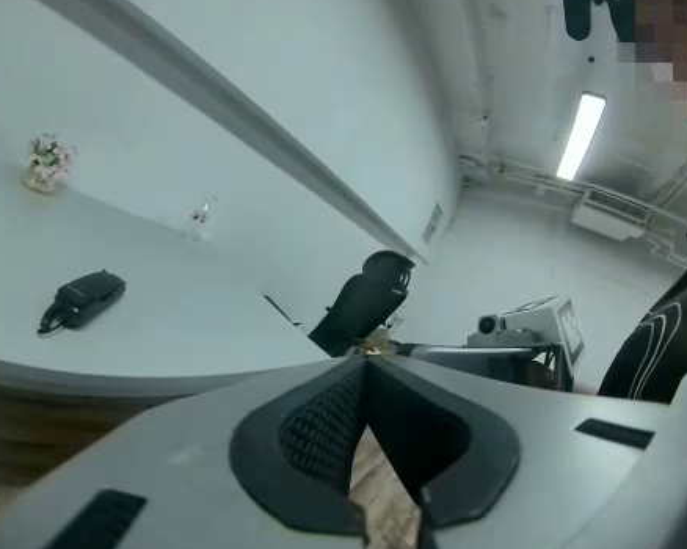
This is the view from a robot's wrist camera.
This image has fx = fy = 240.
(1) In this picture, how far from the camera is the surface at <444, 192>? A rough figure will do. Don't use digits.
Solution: Three hundred two centimetres
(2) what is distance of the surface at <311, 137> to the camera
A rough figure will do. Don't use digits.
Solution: One hundred twenty-one centimetres
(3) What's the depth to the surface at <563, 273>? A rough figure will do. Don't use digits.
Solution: Two hundred sixty centimetres
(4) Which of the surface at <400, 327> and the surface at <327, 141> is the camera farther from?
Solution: The surface at <400, 327>
